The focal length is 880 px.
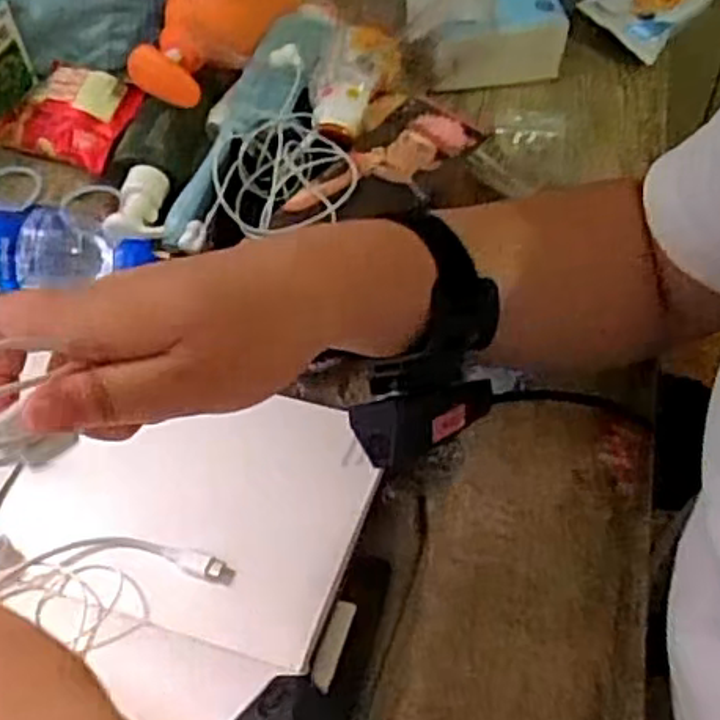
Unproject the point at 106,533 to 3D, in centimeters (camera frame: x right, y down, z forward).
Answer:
(-12.4, 8.5, 43.4)

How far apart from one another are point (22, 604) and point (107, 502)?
6.0cm

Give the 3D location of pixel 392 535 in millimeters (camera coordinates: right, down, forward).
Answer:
(17, 90, 453)

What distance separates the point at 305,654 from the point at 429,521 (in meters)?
0.10

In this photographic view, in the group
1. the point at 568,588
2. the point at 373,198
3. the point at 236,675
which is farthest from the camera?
the point at 373,198

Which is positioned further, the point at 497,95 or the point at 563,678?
the point at 497,95

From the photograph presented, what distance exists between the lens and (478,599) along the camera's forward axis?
43.6cm

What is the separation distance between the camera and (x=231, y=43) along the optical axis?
62.6cm

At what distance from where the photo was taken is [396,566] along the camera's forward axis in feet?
1.46

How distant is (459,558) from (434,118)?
0.29 meters

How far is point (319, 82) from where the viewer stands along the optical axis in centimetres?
58.9

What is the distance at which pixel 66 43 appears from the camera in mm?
682

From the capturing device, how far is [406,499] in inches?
18.27

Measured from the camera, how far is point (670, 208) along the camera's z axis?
0.41m

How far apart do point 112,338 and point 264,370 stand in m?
0.06

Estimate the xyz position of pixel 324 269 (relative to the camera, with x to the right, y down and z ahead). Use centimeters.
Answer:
(-1.4, -3.6, 34.5)

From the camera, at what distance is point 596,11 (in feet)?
2.21

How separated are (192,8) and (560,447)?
39.3 centimetres

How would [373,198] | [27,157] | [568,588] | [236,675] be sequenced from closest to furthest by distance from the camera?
[236,675], [568,588], [373,198], [27,157]

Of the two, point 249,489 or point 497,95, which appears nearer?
point 249,489

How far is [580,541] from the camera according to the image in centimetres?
45.4

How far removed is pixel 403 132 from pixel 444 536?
0.26 m

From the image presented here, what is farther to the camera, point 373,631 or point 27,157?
point 27,157
